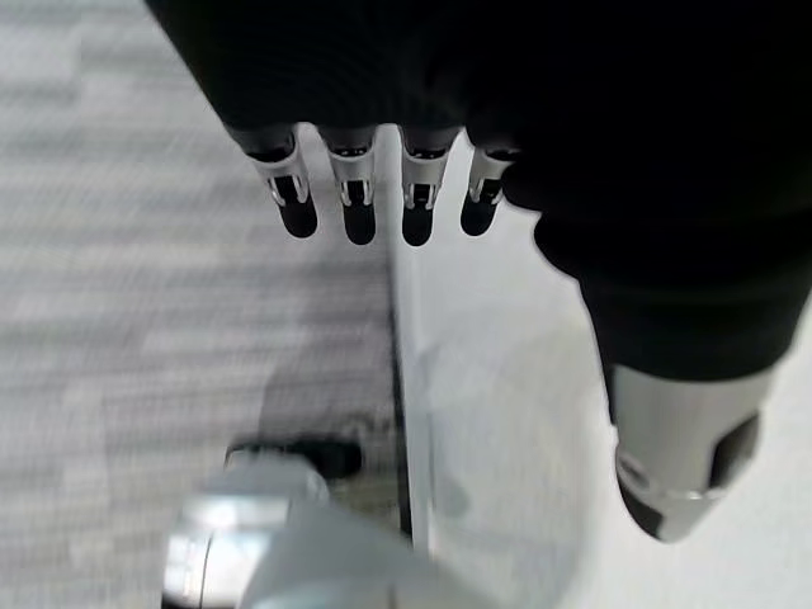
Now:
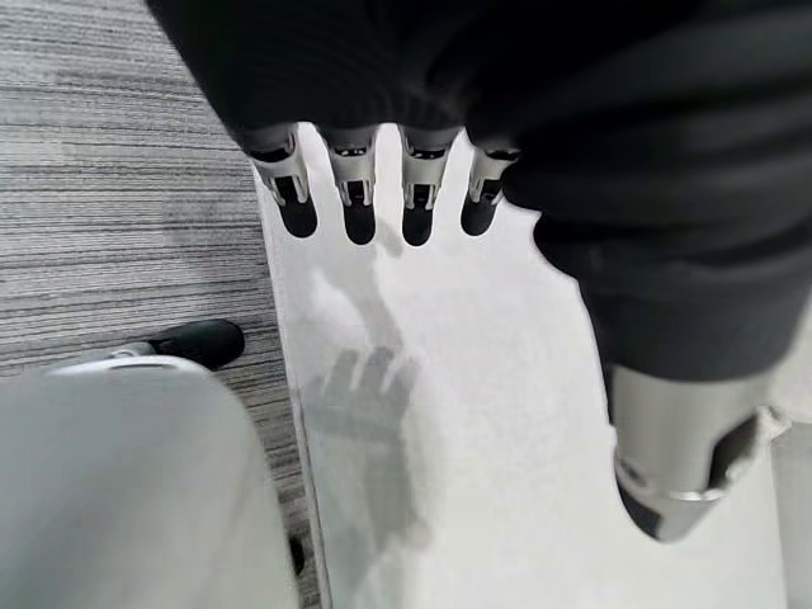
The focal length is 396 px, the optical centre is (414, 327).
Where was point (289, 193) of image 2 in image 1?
on the gripper
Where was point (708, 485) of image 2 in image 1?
on the gripper
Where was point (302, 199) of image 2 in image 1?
on the gripper
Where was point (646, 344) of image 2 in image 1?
on the gripper
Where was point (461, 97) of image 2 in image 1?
on the gripper
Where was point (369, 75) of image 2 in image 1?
on the gripper
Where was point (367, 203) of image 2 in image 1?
on the gripper
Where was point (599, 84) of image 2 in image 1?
on the gripper
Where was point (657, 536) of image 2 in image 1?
on the gripper
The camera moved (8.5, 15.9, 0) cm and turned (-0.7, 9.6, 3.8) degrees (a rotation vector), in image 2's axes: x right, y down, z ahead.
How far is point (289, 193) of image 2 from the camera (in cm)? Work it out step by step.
In image 1: it moves with the camera, so can't triangulate
Estimated depth ≈ 14.8 cm
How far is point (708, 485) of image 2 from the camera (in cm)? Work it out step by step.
In image 1: it moves with the camera, so can't triangulate
Estimated depth ≈ 7.1 cm
